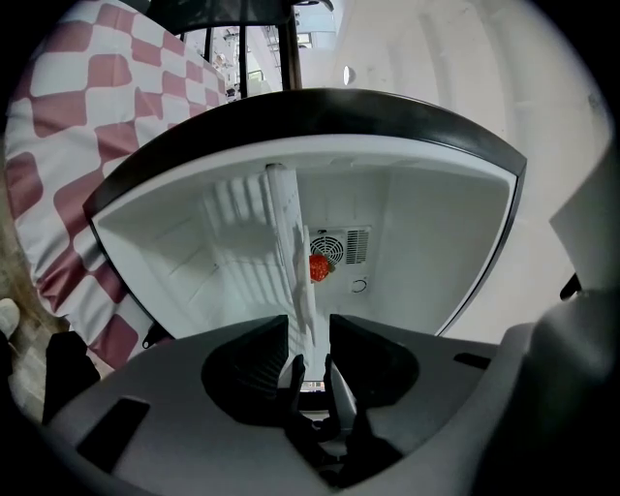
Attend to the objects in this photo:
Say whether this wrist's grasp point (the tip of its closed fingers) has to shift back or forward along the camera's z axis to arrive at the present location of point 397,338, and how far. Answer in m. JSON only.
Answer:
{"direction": "back", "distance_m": 0.054}

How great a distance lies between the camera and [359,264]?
13.17 inches

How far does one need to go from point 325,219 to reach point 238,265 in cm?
23.2

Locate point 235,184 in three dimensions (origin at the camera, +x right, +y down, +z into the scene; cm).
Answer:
(-13.4, -11.3, 23.9)

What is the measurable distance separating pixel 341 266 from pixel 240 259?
0.776 feet

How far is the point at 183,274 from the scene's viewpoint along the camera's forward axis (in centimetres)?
20.2

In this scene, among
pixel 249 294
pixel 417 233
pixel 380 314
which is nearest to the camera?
pixel 417 233

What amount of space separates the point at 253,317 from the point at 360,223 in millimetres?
364

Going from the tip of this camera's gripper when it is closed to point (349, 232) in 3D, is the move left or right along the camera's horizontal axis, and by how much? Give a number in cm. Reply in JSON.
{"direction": "right", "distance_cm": 7.3}

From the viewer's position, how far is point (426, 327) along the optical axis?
16.9cm

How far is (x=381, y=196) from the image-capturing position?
0.835 ft

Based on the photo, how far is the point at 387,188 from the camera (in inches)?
9.64

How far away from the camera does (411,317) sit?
209 mm

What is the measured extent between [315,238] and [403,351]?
252mm

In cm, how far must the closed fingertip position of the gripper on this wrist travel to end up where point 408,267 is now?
19.3

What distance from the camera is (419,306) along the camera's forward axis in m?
0.188

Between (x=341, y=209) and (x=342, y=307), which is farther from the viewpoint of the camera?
(x=342, y=307)

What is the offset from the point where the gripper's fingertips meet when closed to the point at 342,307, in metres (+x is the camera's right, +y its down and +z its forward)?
(0.080, 0.111, 0.260)

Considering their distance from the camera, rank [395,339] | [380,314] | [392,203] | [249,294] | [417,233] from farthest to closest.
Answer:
[249,294]
[380,314]
[392,203]
[417,233]
[395,339]

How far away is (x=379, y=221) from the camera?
281mm

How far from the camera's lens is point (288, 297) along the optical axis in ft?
1.273

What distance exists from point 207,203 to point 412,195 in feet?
1.199

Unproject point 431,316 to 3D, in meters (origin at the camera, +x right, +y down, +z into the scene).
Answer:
(0.175, 0.101, 0.162)

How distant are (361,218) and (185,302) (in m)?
0.360

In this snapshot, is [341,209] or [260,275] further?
[260,275]

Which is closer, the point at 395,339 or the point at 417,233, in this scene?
the point at 395,339

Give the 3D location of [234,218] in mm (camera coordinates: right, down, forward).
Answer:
(-150, -56, 273)
